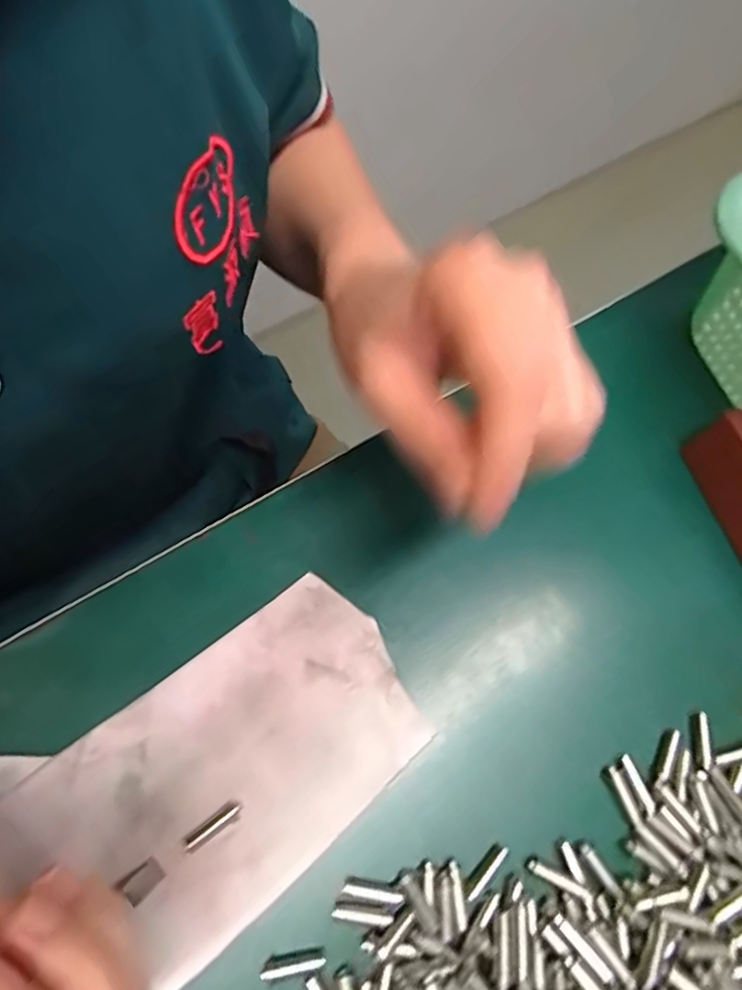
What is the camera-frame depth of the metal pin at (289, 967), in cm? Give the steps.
Edges: (260, 972), (326, 960)
Actual size across the line of sight ≈ 2.3 cm
Size in the image = √((326 - 260)² + (972 - 960)²) = 67 px
Focal length ≈ 560 px
Depth = focal length · actual size / size in the image = 560 · 2.3 / 67 = 19.2 cm
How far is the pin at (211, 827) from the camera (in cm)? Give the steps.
Edges: (184, 850), (241, 804)
Actual size across the line of sight ≈ 2.6 cm
Size in the image = √((241 - 184)² + (850 - 804)²) = 73 px
Depth = focal length · actual size / size in the image = 560 · 2.6 / 73 = 19.9 cm
